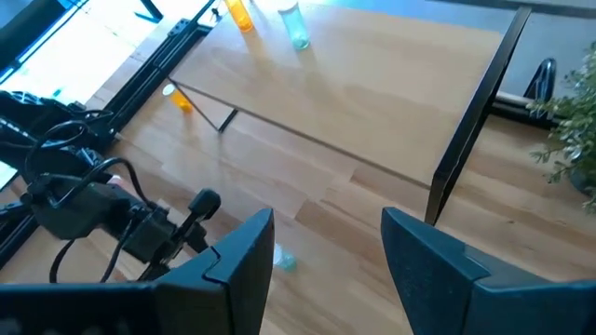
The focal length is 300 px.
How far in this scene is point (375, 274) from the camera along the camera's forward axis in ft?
1.289

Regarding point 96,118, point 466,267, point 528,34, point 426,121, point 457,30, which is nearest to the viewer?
point 466,267

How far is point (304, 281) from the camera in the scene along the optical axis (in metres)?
0.412

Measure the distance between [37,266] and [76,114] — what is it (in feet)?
0.978

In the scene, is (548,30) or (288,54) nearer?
(288,54)

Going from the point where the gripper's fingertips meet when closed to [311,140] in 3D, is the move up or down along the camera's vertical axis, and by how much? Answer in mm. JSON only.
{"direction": "up", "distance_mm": 50}

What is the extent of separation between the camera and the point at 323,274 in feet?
1.344

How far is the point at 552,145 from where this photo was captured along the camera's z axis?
1.337ft

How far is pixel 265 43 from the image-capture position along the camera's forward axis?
423 mm

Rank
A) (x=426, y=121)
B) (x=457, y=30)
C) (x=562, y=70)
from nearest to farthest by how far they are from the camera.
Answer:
1. (x=426, y=121)
2. (x=457, y=30)
3. (x=562, y=70)

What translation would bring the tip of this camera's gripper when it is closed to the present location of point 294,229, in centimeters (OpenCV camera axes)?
(-2.5, 7.2, 33.9)

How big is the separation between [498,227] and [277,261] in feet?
0.965

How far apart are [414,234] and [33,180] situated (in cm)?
41.1

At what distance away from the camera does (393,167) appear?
0.291 metres

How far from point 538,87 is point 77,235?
609 mm

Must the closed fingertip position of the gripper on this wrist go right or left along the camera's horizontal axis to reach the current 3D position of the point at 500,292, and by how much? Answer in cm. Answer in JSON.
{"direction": "right", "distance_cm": 2.3}

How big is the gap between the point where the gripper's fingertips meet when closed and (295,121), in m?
0.251

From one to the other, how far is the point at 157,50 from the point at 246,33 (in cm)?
40.1

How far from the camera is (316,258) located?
0.422 m

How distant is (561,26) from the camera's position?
47.8 centimetres

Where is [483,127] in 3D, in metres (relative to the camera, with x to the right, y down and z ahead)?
(0.265, -0.059, 0.443)

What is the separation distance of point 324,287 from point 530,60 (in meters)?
0.467

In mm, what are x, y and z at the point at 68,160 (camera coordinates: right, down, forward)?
(-280, -9, 354)

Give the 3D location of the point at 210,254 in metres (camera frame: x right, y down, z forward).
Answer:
(-0.022, 0.020, 0.070)

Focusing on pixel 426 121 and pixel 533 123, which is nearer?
pixel 426 121

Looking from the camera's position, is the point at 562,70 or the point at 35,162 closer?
the point at 35,162

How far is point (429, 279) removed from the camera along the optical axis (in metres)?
0.073
